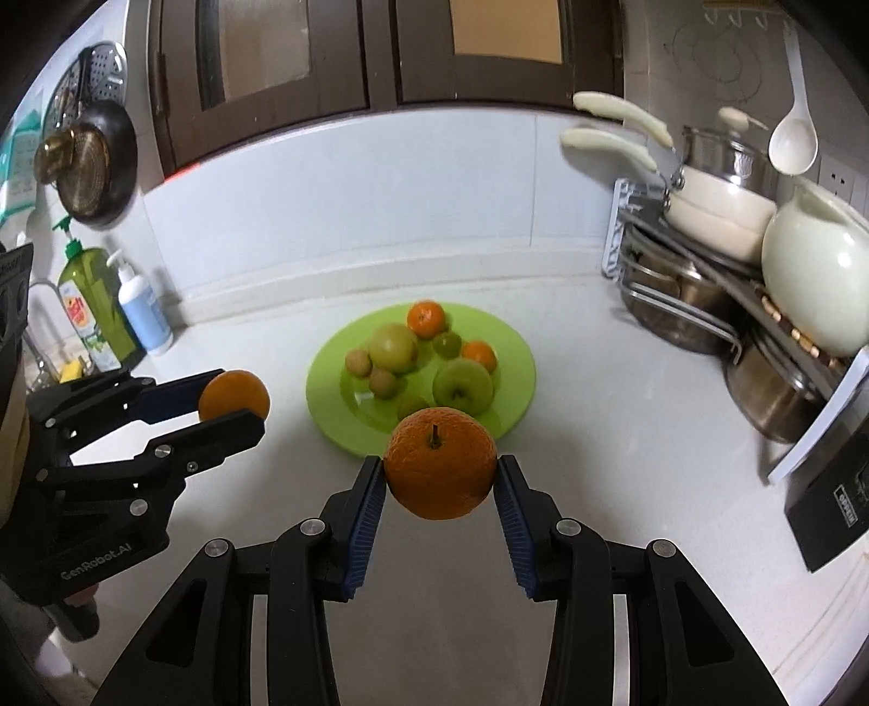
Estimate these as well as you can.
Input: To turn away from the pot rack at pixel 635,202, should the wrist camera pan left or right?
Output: Left.
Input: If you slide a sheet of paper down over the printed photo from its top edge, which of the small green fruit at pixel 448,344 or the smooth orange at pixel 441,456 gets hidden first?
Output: The small green fruit.
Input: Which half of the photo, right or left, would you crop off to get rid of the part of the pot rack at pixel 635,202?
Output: Right.
